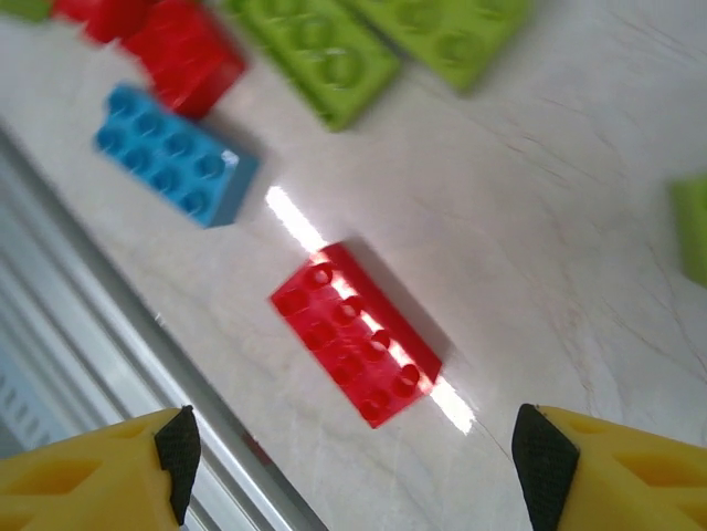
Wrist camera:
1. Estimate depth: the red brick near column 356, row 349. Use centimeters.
about 15.8 cm
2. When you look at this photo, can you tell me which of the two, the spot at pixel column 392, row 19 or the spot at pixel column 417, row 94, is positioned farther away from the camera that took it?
the spot at pixel column 417, row 94
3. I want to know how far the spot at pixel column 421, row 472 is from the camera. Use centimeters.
about 17.7 cm
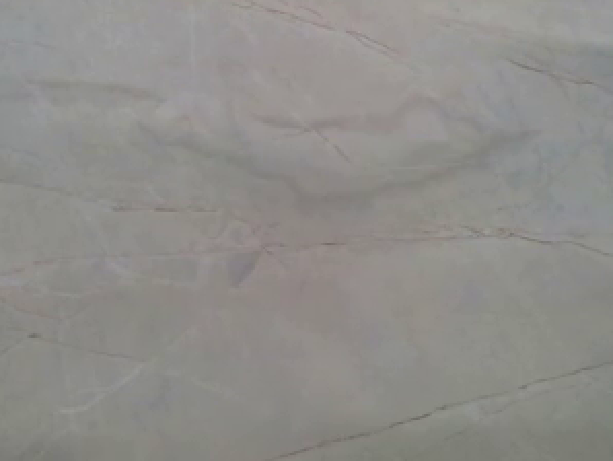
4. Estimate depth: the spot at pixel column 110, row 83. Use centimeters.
about 22.2 cm
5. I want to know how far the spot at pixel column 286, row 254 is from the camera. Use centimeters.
about 18.6 cm
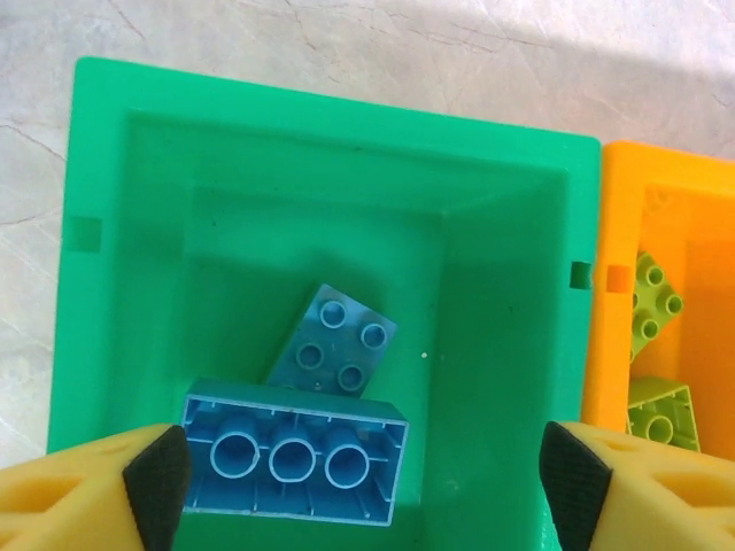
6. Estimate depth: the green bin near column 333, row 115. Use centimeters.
about 9.8 cm
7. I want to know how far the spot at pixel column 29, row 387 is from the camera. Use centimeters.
about 15.7 cm
